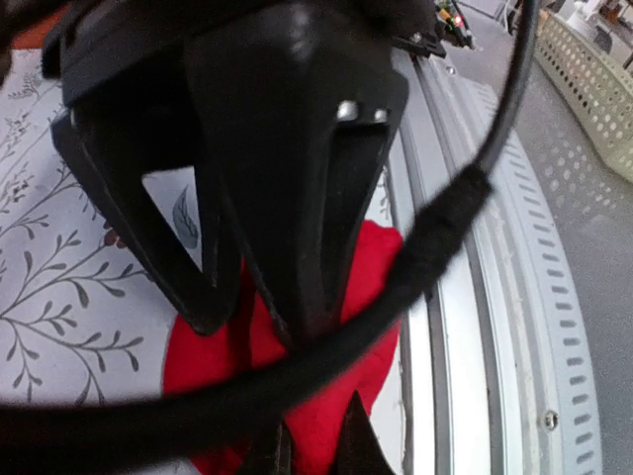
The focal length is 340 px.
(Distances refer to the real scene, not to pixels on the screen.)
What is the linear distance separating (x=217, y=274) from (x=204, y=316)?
14mm

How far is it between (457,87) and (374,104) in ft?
0.781

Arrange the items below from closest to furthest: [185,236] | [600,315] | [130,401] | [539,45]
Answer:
1. [130,401]
2. [185,236]
3. [600,315]
4. [539,45]

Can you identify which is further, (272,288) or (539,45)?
(539,45)

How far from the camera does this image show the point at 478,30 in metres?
0.388

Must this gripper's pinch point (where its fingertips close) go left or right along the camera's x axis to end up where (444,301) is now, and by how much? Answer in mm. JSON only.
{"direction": "right", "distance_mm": 59}

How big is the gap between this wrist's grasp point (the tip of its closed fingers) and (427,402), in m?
0.053

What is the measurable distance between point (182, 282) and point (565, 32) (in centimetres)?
55.1

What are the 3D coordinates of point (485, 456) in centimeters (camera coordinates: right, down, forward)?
(7.2, 9.4, 10.7)

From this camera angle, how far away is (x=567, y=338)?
0.145 meters

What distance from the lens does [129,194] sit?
75mm

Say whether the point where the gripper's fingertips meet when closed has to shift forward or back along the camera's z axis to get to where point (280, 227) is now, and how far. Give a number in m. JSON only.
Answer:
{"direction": "back", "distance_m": 0.040}

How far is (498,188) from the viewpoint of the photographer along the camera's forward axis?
7.65 inches

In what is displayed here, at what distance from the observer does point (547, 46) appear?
37.1 centimetres

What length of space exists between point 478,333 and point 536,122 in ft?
0.811

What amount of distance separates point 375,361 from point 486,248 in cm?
10.8

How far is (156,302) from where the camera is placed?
0.115 meters

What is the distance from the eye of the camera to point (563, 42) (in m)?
0.336

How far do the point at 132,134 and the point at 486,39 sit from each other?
1.560 feet

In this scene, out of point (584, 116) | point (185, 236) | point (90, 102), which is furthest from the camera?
point (584, 116)

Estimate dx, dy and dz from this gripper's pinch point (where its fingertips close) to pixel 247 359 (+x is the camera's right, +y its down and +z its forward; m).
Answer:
(-0.021, -0.011, 0.008)

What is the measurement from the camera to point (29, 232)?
113mm

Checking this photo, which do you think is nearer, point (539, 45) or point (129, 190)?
point (129, 190)

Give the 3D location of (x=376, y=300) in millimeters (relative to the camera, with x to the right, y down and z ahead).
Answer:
(17, 19, 91)

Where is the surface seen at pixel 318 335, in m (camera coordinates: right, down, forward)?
(0.001, 0.025, 0.080)

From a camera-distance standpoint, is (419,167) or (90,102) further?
(419,167)

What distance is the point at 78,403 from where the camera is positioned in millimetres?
88
